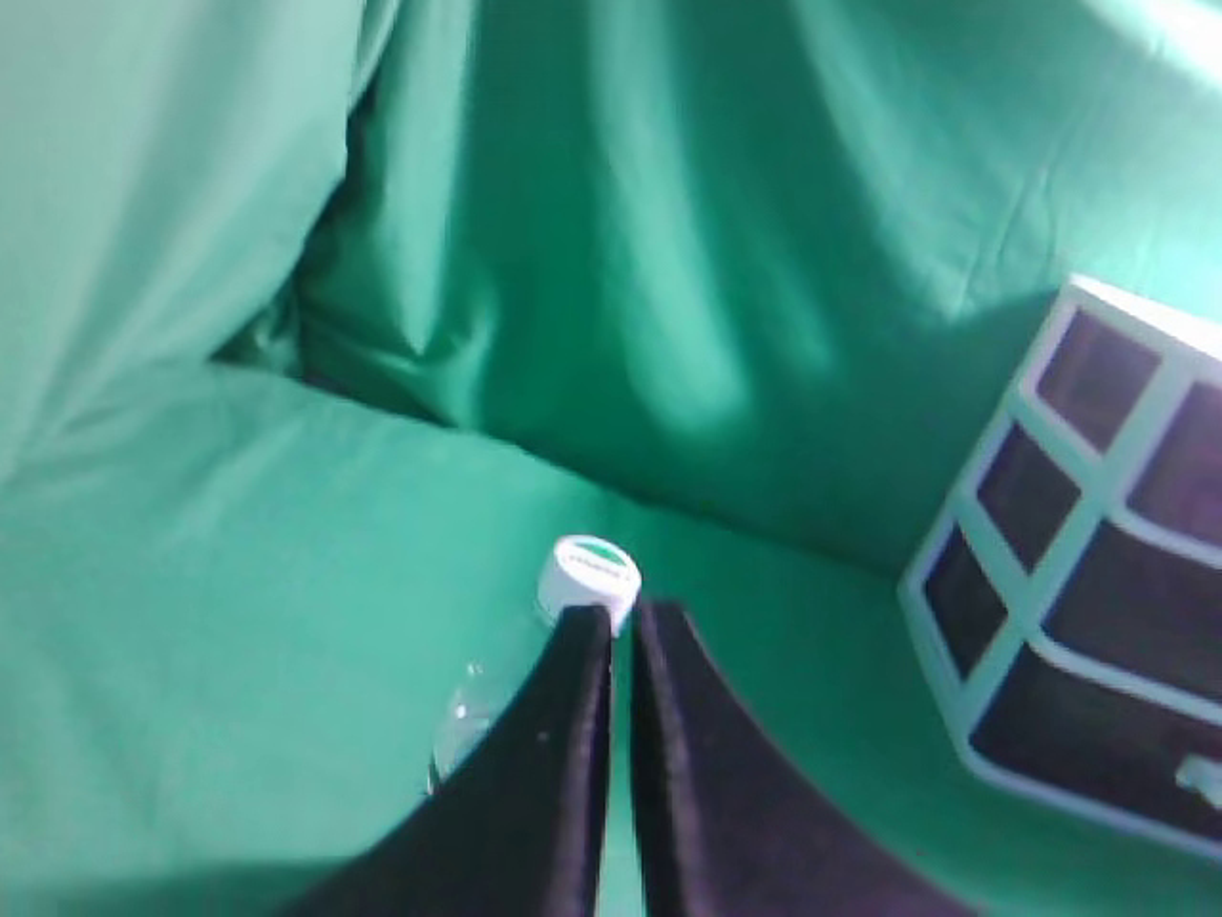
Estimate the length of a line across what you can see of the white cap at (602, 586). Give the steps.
True size ≈ 3.2 cm
Opposite edges: (541, 575), (639, 593)
Apparent size = √((639 - 541)² + (593 - 575)²) = 100 px
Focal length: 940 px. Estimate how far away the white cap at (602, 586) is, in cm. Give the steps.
Depth = focal length × true size / apparent size = 940 × 3.2 / 100 = 30.1 cm
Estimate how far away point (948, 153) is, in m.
0.686
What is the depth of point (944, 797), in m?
0.564
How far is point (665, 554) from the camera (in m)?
0.732
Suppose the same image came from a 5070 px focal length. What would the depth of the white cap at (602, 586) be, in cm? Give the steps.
Depth = focal length × true size / apparent size = 5070 × 3.2 / 100 = 162.2 cm
